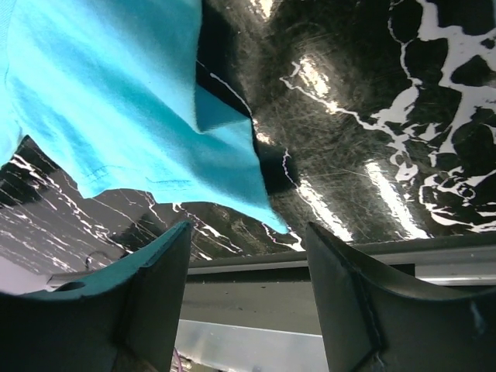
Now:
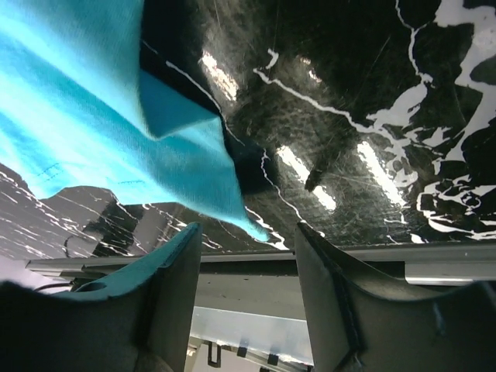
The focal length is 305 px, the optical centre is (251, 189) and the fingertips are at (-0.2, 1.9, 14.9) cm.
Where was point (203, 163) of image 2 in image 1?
[233, 161]
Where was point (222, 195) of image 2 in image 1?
[249, 188]
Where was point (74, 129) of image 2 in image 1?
[126, 132]
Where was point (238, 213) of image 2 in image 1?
[262, 205]
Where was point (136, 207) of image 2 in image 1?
[167, 208]
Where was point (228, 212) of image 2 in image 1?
[253, 203]
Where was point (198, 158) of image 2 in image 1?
[229, 156]
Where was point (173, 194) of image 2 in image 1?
[207, 186]
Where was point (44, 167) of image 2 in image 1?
[93, 168]
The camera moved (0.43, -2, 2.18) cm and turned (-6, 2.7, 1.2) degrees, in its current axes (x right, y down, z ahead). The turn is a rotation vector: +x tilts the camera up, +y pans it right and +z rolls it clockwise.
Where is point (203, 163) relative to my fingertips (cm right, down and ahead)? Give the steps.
Same point in image 1: (233, 161)
Lens distortion: small
With the camera's turn undone = (233, 161) rotated by (6, -2.7, -1.2) degrees = (217, 129)
Shift in y = 129 - 163 = -34 px
Pixels from centre = 129 - 189 = -60 px
Depth = (focal length * move down - pixels from centre * move ahead) / shift = (305 * (-2) - (-60) * 2.18) / (-34) = (-610 - (-130.8)) / (-34) = -479.2 / (-34) = 14.1 cm
Right of the camera = (x - centre x) * depth / focal length = (203 - 251) * 14.1 / 305 = -2.2 cm
Down from the camera = (y - centre y) * depth / focal length = (163 - 189) * 14.1 / 305 = -1.2 cm
Offset = (right, down, depth) - fingertips = (-2.2, -1.2, 14.1) - (-0.2, 1.9, 14.9) = (-2.0, -3.1, -0.8) cm
Between the fingers? no
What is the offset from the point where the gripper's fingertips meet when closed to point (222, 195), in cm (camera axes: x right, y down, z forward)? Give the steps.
Same point in image 1: (249, 188)
Lens distortion: small
With the camera's turn undone = (249, 188) rotated by (6, -2.7, -1.2) degrees = (234, 156)
Shift in y = 156 - 195 = -39 px
Pixels from centre = 156 - 189 = -33 px
Depth = (focal length * move down - pixels from centre * move ahead) / shift = (305 * (-2) - (-33) * 2.18) / (-39) = (-610 - (-71.94)) / (-39) = -538.06 / (-39) = 13.8 cm
Right of the camera = (x - centre x) * depth / focal length = (222 - 251) * 13.8 / 305 = -1.3 cm
Down from the camera = (y - centre y) * depth / focal length = (195 - 189) * 13.8 / 305 = 0.3 cm
Offset = (right, down, depth) - fingertips = (-1.3, 0.3, 13.8) - (-0.2, 1.9, 14.9) = (-1.1, -1.6, -1.1) cm
Between the fingers? no
